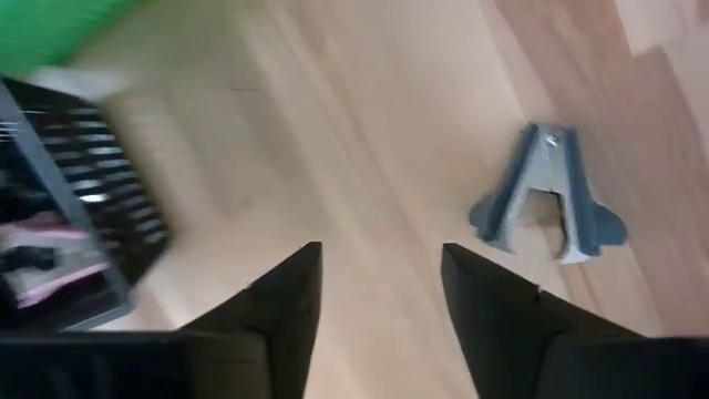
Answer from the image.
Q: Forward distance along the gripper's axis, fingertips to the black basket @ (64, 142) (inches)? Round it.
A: Roughly 2in.
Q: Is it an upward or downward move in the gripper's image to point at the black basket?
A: Go up to aim at the black basket.
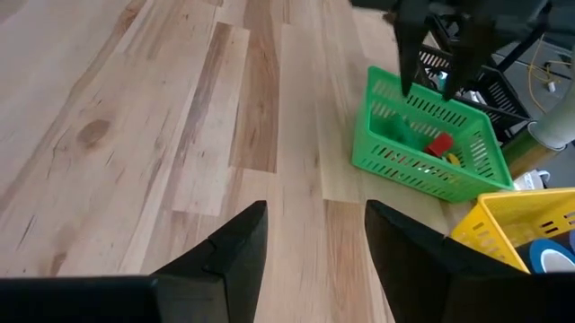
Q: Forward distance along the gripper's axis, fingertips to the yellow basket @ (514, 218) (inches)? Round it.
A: Roughly 7in.
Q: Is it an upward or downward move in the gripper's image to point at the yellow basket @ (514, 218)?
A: Go down to aim at the yellow basket @ (514, 218).
